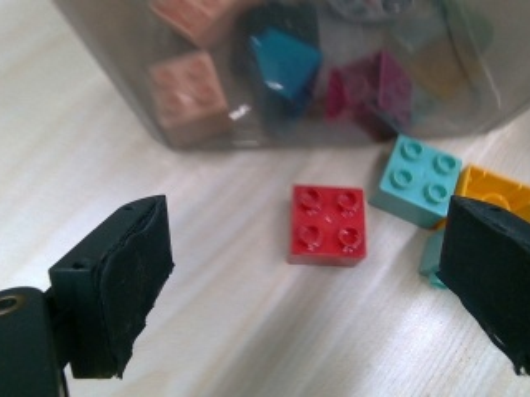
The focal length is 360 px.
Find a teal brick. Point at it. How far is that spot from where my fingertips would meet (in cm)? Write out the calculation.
Where the fingertips would meet: pixel (307, 222), depth ≈ 11.4 cm
Teal brick: pixel (414, 192), depth ≈ 16.1 cm
Ahead = object depth − fingertip depth = 16.1 − 11.4 = 4.7 cm
Right of the fingertips ≈ 5.3 cm
Down from the fingertips ≈ -1.0 cm
Total distance = √(ahead² + right² + down²) = √(4.7² + 5.3² + (-1.0)²) = 7.2 cm
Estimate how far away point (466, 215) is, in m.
0.085
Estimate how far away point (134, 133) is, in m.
0.190
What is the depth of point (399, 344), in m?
0.154
